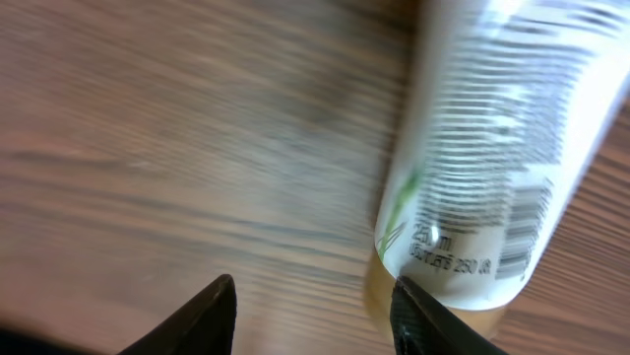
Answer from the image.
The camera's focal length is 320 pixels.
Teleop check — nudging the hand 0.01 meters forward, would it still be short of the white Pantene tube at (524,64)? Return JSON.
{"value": true}
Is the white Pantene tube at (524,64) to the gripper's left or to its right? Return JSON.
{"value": "right"}
